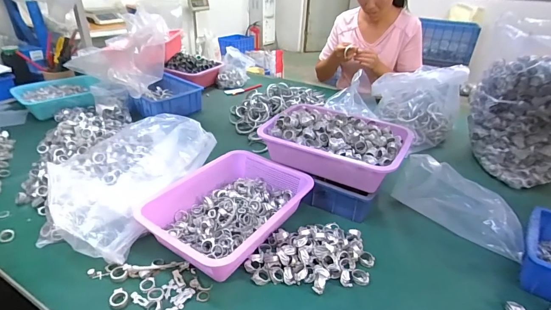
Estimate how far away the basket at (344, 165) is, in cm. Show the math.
Edge pixels: (267, 120), (399, 165)
True span ≈ 31.6 cm
Span in pixels = √((399 − 267)² + (165 − 120)²) = 139 px
Focal length ≈ 320 px
Depth = focal length × true span / span in pixels = 320 × 31.6 / 139 = 72.7 cm
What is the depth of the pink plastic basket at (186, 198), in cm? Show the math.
Edge pixels: (268, 159), (174, 253)
True span ≈ 26.1 cm
Span in pixels = √((268 − 174)² + (253 − 159)²) = 133 px
Depth = focal length × true span / span in pixels = 320 × 26.1 / 133 = 62.8 cm
